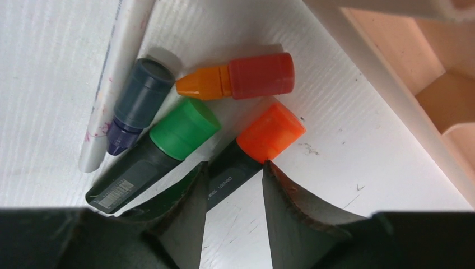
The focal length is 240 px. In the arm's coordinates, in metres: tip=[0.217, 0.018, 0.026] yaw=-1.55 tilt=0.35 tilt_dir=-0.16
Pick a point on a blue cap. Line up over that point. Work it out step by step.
Blue cap: at (150, 79)
Spot straight below the gripper: (235, 165)
Offset right in the image ≈ -0.039 m
Offset up in the image ≈ 0.057 m
Image right, in the arm's axes = (cos(yaw), sin(yaw)) = (cos(-1.55), sin(-1.55)) = (0.021, -1.000)
Image up, in the arm's axes = (-sin(yaw), cos(yaw)) = (1.000, 0.021)
Move = offset right · image right + offset up · image up = -0.039 · (0.021, -1.000) + 0.057 · (1.000, 0.021) = (0.056, 0.040) m
Goal = tip + move = (0.217, 0.018) + (0.056, 0.040) = (0.273, 0.058) m
Distance to move = √(0.056² + 0.040²) = 0.069 m
Already lined up (within 0.02 m)? 0.069 ≥ 0.02, so no
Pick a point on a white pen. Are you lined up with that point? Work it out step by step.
White pen: at (131, 26)
Spot straight below the gripper: (235, 165)
Offset right in the image ≈ -0.048 m
Offset up in the image ≈ 0.078 m
Image right, in the arm's axes = (cos(yaw), sin(yaw)) = (cos(-1.55), sin(-1.55)) = (0.021, -1.000)
Image up, in the arm's axes = (-sin(yaw), cos(yaw)) = (1.000, 0.021)
Move = offset right · image right + offset up · image up = -0.048 · (0.021, -1.000) + 0.078 · (1.000, 0.021) = (0.077, 0.050) m
Goal = tip + move = (0.217, 0.018) + (0.077, 0.050) = (0.294, 0.068) m
Distance to move = √(0.077² + 0.050²) = 0.092 m
Lined up (within 0.02 m)? 0.092 ≥ 0.02, so no
